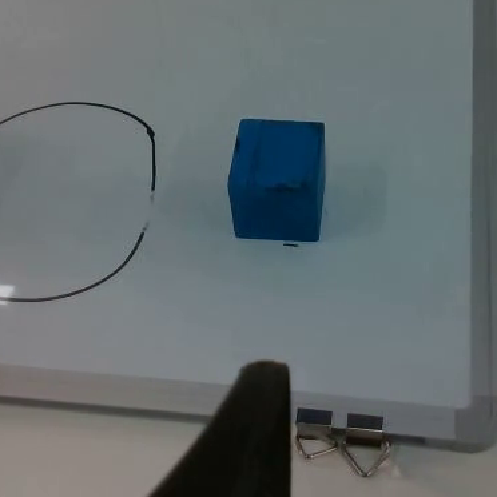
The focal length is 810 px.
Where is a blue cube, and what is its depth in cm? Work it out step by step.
Position in the image: (277, 179)
Opposite edges: (273, 239), (278, 120)
Size in the image = sqrt((278 - 273)^2 + (239 - 120)^2) = 119 px
Physical size ≈ 6.9 cm
Depth = focal length * physical size / size in the image = 810 * 6.9 / 119 = 47.0 cm
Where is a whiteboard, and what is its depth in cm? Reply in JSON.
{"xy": [78, 92], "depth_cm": 56.8}
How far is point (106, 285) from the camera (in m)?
0.46
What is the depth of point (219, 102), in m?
0.56
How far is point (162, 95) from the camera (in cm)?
56.3
